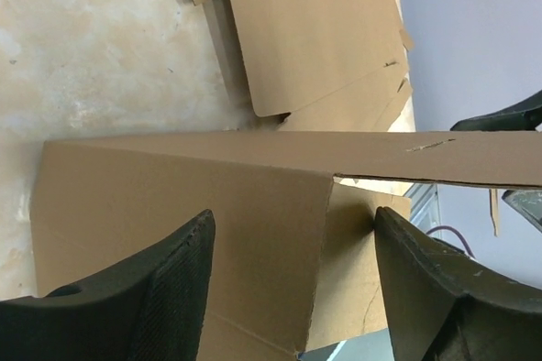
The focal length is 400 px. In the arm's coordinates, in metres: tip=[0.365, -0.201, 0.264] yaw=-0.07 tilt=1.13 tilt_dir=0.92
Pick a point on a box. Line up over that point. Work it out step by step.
Box: pixel (121, 187)
Where the gripper would land: (297, 216)
Gap right in the image ~ -0.011 m
Gap up in the image ~ 0.005 m
Image right, in the arm's axes = (cos(yaw), sin(yaw)) = (cos(-0.07), sin(-0.07)) = (0.998, -0.070)
Image up, in the arm's axes = (-sin(yaw), cos(yaw)) = (0.070, 0.998)
Move = gap right * image right + gap up * image up = -0.011 * (0.998, -0.070) + 0.005 * (0.070, 0.998) = (-0.011, 0.006) m
Target = tip + move = (0.365, -0.201) + (-0.011, 0.006) = (0.354, -0.195) m
Length of the move = sqrt((-0.011)**2 + 0.006**2) = 0.013 m
Already lined up (within 0.02 m)? 0.013 < 0.02, so yes
